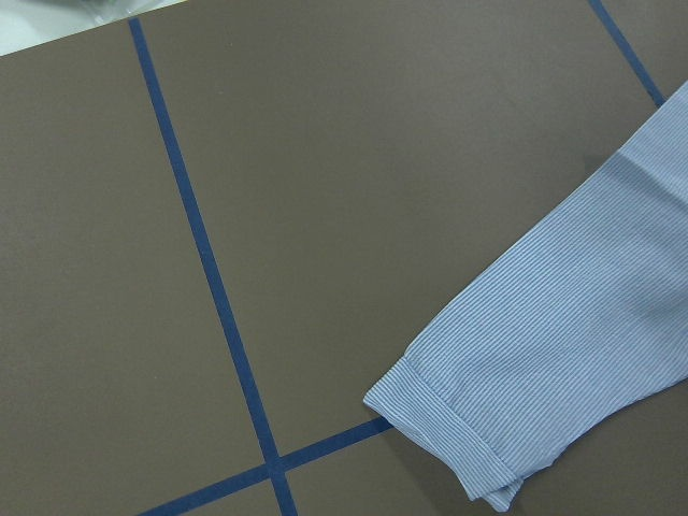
**Question:** Distance of the spot at <180, 380> from the lens? A rough figure will do.
**Answer:** approx. 35 centimetres

**Question:** I'd like the distance from the camera to the spot at <500, 311>. A rough figure will do.
**Answer:** approx. 37 centimetres

**Question:** Quick check: how far is the spot at <306, 482> from the spot at <209, 117>? A rough figure will do.
**Answer:** approx. 29 centimetres

**Question:** By what amount is the spot at <209, 117> deeper than the spot at <306, 482>? A rough figure will do.
**Answer:** approx. 8 centimetres

**Question:** Work out how far the spot at <194, 286> is from the camera's viewpoint. A rough figure will do.
**Answer:** approx. 37 centimetres

**Question:** Not the pixel distance, the real one: how far is the spot at <194, 286> from the spot at <402, 372>? A rough figure will do.
**Answer:** approx. 17 centimetres

**Question:** Calculate the distance from the spot at <332, 138> to the spot at <500, 311>. A rough figure will do.
**Answer:** approx. 19 centimetres

